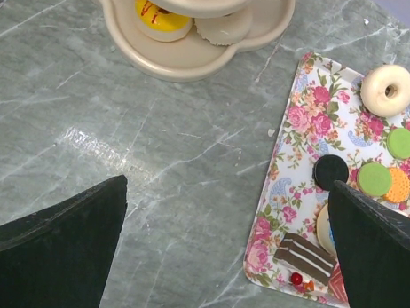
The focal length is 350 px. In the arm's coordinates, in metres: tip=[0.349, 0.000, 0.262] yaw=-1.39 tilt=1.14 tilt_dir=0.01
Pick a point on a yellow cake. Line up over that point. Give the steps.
Yellow cake: pixel (162, 18)
Spot straight below the gripper: (158, 208)
Gap right in the image ≈ -0.013 m
Gap up in the image ≈ 0.203 m
Image right, in the arm's axes = (cos(yaw), sin(yaw)) = (cos(-1.39), sin(-1.39)) = (0.180, -0.984)
Image up, in the arm's axes = (-sin(yaw), cos(yaw)) = (0.984, 0.180)
Move = gap right × image right + gap up × image up = -0.013 × (0.180, -0.984) + 0.203 × (0.984, 0.180) = (0.197, 0.049) m
Goal = tip + move = (0.349, 0.000) + (0.197, 0.049) = (0.546, 0.049) m
Length of the move = √(0.197² + 0.049²) = 0.203 m
Already lined up (within 0.02 m)? 0.203 ≥ 0.02, so no
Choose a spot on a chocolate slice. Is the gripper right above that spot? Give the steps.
Chocolate slice: pixel (305, 257)
Spot straight below the gripper: (158, 208)
Gap right in the image ≈ 0.161 m
Gap up in the image ≈ -0.052 m
Image right, in the arm's axes = (cos(yaw), sin(yaw)) = (cos(-1.39), sin(-1.39)) = (0.180, -0.984)
Image up, in the arm's axes = (-sin(yaw), cos(yaw)) = (0.984, 0.180)
Move = gap right × image right + gap up × image up = 0.161 × (0.180, -0.984) + (-0.052) × (0.984, 0.180) = (-0.022, -0.168) m
Goal = tip + move = (0.349, 0.000) + (-0.022, -0.168) = (0.327, -0.168) m
Length of the move = √((-0.022)² + (-0.168)²) = 0.169 m
Lined up (within 0.02 m)? 0.169 ≥ 0.02, so no
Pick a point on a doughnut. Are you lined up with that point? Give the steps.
Doughnut: pixel (388, 90)
Spot straight below the gripper: (158, 208)
Gap right in the image ≈ 0.292 m
Gap up in the image ≈ 0.165 m
Image right, in the arm's axes = (cos(yaw), sin(yaw)) = (cos(-1.39), sin(-1.39)) = (0.180, -0.984)
Image up, in the arm's axes = (-sin(yaw), cos(yaw)) = (0.984, 0.180)
Move = gap right × image right + gap up × image up = 0.292 × (0.180, -0.984) + 0.165 × (0.984, 0.180) = (0.215, -0.258) m
Goal = tip + move = (0.349, 0.000) + (0.215, -0.258) = (0.564, -0.258) m
Length of the move = √(0.215² + (-0.258)²) = 0.336 m
Lined up (within 0.02 m)? 0.336 ≥ 0.02, so no
